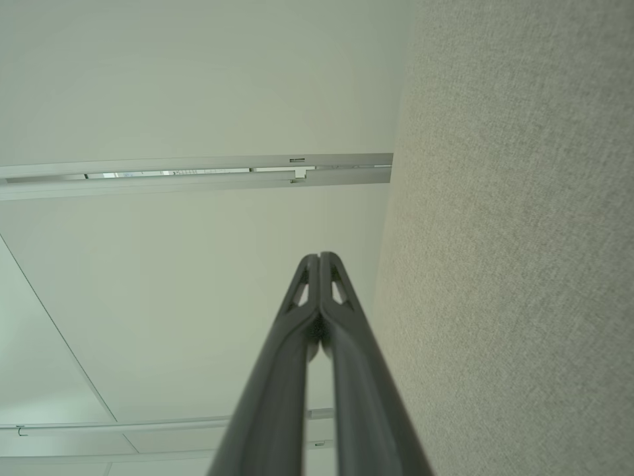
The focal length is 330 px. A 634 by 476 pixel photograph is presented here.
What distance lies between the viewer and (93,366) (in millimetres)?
990

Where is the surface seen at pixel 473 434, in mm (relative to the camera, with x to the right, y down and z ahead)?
(116, 146, 242)

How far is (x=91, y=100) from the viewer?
2.064 feet

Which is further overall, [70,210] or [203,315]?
[203,315]

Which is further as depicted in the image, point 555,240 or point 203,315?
point 203,315

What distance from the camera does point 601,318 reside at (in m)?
0.142

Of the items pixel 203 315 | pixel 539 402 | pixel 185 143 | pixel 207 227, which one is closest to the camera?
pixel 539 402

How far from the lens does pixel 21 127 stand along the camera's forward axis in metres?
0.639

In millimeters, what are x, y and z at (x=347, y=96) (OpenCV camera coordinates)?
(65, -296, 686)

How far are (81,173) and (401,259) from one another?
0.706m

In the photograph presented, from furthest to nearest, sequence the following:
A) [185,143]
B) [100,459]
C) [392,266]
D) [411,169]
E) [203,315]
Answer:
[100,459], [203,315], [185,143], [392,266], [411,169]

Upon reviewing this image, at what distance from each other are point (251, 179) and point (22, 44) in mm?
491

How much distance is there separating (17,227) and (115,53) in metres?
0.483

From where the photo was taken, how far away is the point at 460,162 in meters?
0.243

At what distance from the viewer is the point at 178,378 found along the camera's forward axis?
1.054 meters

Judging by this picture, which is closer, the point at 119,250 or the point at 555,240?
the point at 555,240

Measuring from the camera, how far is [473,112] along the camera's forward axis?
0.225m

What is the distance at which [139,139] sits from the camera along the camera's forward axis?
68.0 centimetres

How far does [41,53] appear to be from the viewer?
1.901 ft

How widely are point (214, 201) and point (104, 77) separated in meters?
0.321

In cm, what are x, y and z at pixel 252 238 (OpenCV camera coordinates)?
(-16.1, 0.2, 81.7)

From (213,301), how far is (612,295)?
0.889 meters

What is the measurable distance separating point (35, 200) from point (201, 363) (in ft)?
2.100
